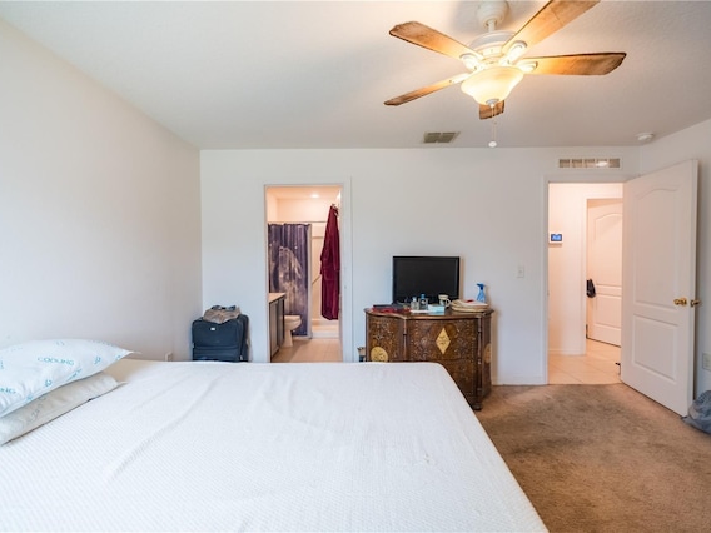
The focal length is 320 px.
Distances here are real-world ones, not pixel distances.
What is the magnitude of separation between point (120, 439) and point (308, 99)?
2081mm

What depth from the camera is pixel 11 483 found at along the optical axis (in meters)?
0.88

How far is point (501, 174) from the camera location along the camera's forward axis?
318 centimetres

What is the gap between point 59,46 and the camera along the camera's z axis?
167 cm

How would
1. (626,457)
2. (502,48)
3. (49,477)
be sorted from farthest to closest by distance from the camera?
(626,457) > (502,48) > (49,477)

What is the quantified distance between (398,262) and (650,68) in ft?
6.92

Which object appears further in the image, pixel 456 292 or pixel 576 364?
pixel 576 364

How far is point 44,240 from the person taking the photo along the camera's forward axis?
166cm

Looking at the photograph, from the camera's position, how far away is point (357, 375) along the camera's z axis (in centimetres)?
167

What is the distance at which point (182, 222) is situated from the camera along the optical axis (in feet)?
9.62

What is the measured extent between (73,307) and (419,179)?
2826mm

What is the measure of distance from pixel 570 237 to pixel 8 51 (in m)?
5.08

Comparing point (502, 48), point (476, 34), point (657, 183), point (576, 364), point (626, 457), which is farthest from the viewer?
point (576, 364)

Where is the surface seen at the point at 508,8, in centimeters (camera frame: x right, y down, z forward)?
(65, -109, 135)

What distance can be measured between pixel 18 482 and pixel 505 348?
3.37 meters

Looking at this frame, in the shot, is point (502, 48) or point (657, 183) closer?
point (502, 48)

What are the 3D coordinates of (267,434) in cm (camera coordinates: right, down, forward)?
(-30, 58, 112)

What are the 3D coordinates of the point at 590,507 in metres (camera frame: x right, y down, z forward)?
(1.21, 1.24, 1.63)

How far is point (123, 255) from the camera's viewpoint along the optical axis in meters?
2.21

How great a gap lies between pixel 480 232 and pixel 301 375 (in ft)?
7.71

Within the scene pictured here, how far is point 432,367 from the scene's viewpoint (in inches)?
71.2

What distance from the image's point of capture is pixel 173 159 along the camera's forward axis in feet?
9.18
